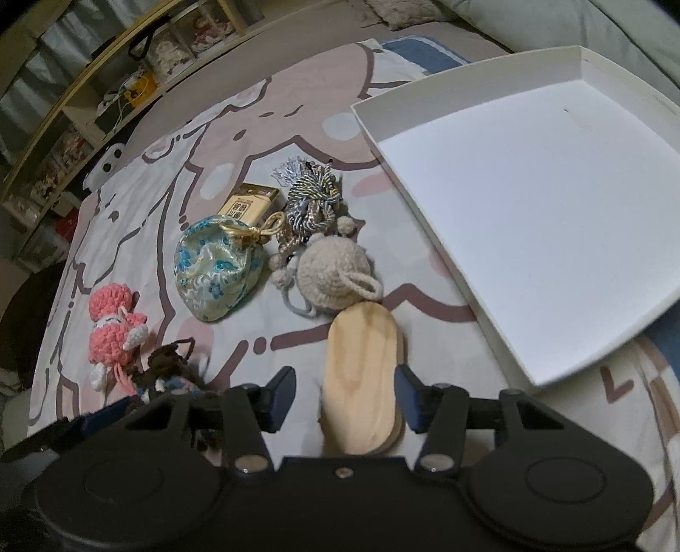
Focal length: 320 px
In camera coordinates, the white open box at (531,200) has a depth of 20.4 cm.
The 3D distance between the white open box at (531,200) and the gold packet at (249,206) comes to 24.4 cm.
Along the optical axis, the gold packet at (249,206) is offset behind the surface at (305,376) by 7.1 cm.
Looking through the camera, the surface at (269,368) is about 22.0 cm away.
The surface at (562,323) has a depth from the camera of 16.0 cm.
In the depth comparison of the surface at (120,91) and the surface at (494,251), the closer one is the surface at (494,251).
